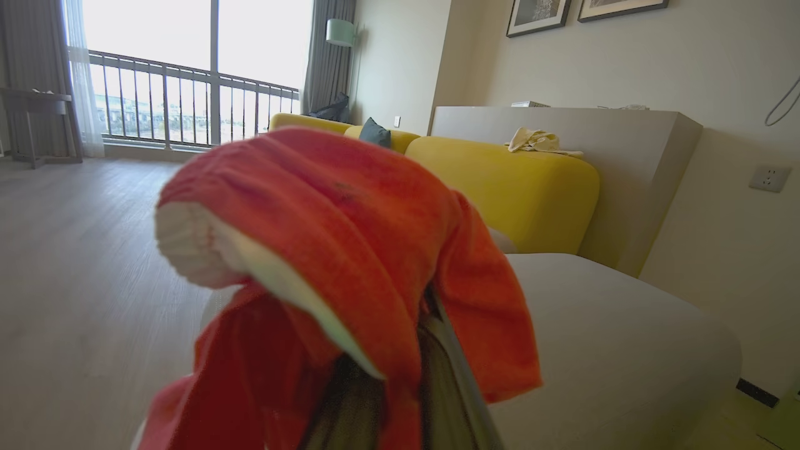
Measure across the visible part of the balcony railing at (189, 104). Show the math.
Real span: about 76.0 cm
Opposite edges: (183, 144), (196, 68)
Apparent span = sqrt((196 - 183)^2 + (144 - 68)^2) = 77 px
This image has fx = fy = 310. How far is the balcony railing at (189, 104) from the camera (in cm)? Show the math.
Depth = focal length * real span / apparent span = 310 * 76.0 / 77 = 306.0 cm
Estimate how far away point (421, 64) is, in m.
2.258
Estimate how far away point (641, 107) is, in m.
1.289
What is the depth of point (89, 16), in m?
2.527
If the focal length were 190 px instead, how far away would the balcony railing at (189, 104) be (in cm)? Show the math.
Depth = focal length * real span / apparent span = 190 * 76.0 / 77 = 187.5 cm
